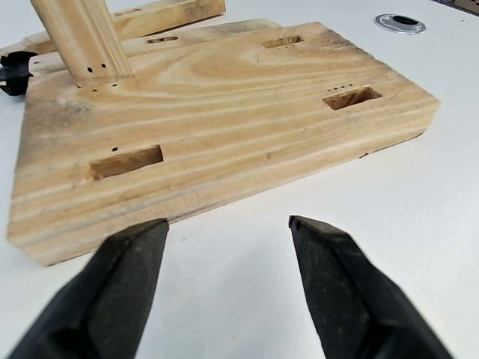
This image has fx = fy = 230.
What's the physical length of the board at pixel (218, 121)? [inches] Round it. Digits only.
10
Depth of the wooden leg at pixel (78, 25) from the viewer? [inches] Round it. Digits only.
6
